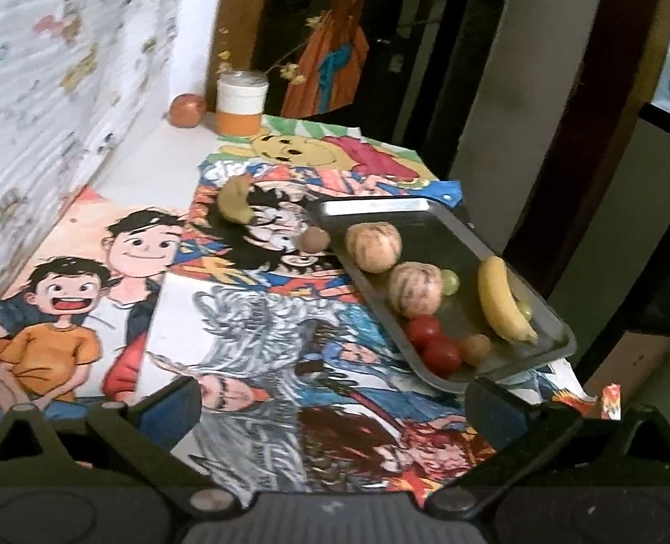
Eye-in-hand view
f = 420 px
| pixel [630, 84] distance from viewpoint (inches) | 28.5 |
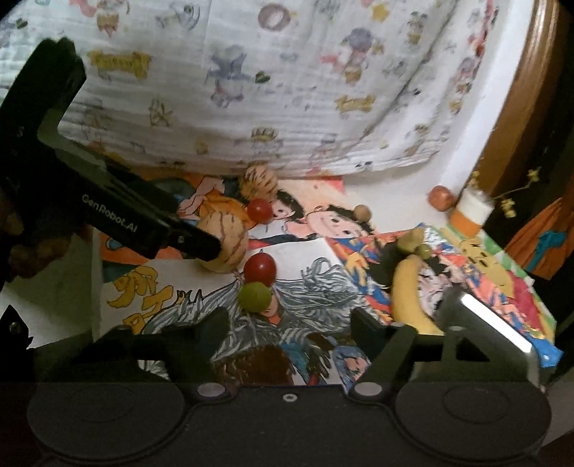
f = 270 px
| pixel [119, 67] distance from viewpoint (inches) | 7.4 |
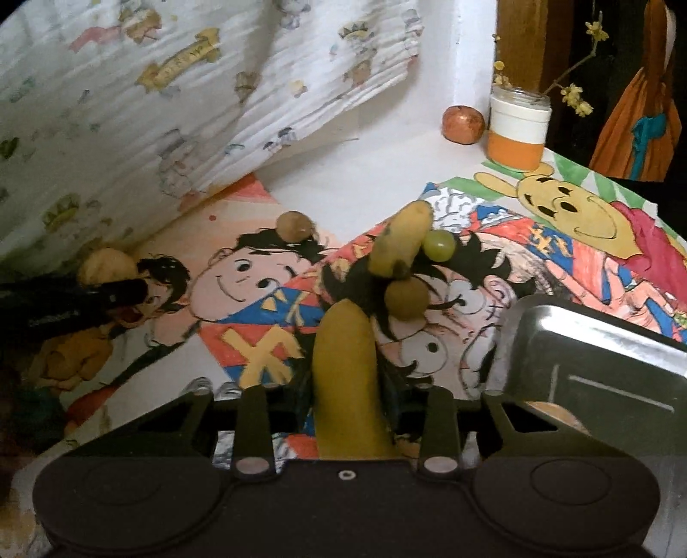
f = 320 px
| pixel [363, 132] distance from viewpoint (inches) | 14.8 |
